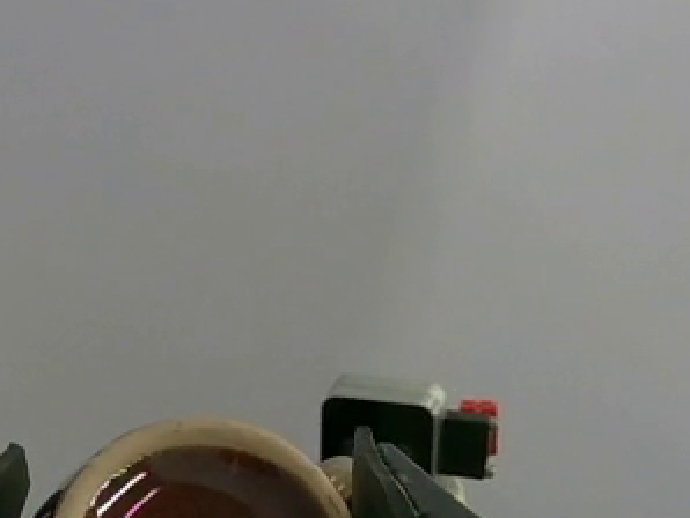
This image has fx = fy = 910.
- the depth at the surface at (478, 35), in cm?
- Around 78.4 centimetres
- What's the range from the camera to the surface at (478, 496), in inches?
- Around 29.2 inches
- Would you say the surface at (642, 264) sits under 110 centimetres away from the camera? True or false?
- True
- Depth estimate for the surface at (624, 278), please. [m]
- Around 0.765 metres
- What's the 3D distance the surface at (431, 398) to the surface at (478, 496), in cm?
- Around 45.0 centimetres
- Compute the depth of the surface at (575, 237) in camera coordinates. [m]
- Around 0.768 metres
